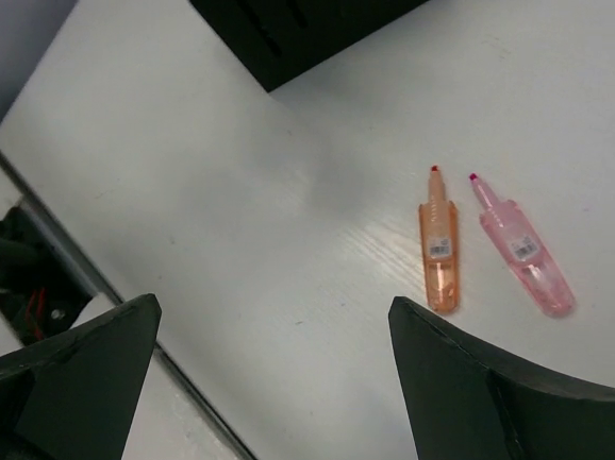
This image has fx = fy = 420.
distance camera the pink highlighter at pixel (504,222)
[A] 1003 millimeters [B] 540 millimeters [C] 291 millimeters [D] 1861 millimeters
[C] 291 millimeters
